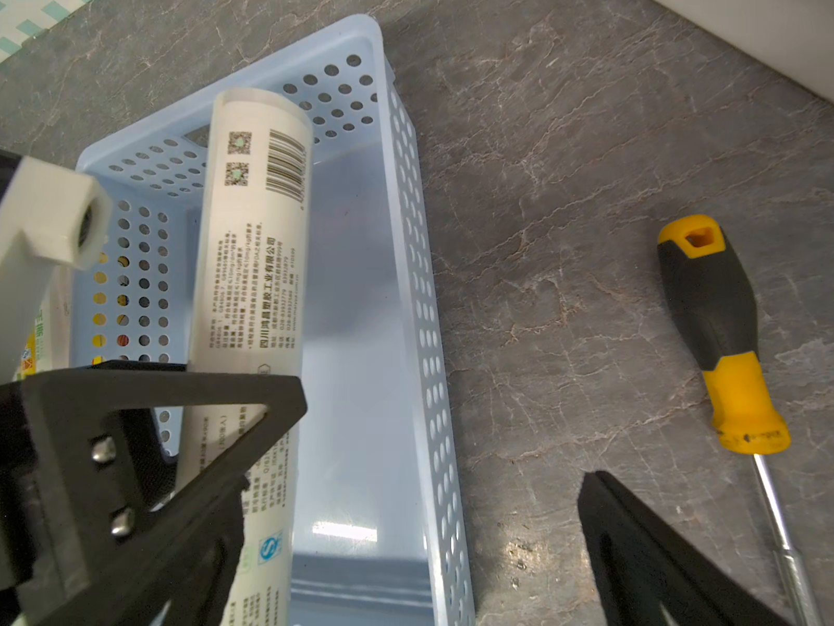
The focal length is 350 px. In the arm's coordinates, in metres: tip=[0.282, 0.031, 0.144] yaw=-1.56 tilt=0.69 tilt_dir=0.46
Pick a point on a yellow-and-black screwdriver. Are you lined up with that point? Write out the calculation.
Yellow-and-black screwdriver: pixel (713, 325)
Going straight down, the gripper lands at: (484, 422)
Gap right in the picture ≈ 0.114 m
Gap up in the picture ≈ 0.052 m
Picture right, in the arm's axes = (cos(yaw), sin(yaw)) = (cos(-1.56), sin(-1.56)) = (0.011, -1.000)
Picture up, in the arm's axes = (-sin(yaw), cos(yaw)) = (1.000, 0.011)
Move = gap right × picture right + gap up × picture up = 0.114 × (0.011, -1.000) + 0.052 × (1.000, 0.011) = (0.053, -0.113) m
Target = tip + move = (0.282, 0.031) + (0.053, -0.113) = (0.335, -0.082) m
Length of the move = √(0.053² + (-0.113)²) = 0.125 m
Lined up (within 0.02 m)? 0.125 ≥ 0.02, so no
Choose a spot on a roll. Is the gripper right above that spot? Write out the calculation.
Roll: pixel (253, 244)
Going straight down, the gripper lands at: (484, 422)
Gap right in the picture ≈ -0.079 m
Gap up in the picture ≈ 0.082 m
Picture right, in the arm's axes = (cos(yaw), sin(yaw)) = (cos(-1.56), sin(-1.56)) = (0.011, -1.000)
Picture up, in the arm's axes = (-sin(yaw), cos(yaw)) = (1.000, 0.011)
Move = gap right × picture right + gap up × picture up = -0.079 × (0.011, -1.000) + 0.082 × (1.000, 0.011) = (0.081, 0.080) m
Target = tip + move = (0.282, 0.031) + (0.081, 0.080) = (0.363, 0.111) m
Length of the move = √(0.081² + 0.080²) = 0.114 m
Lined up (within 0.02 m)? 0.114 ≥ 0.02, so no
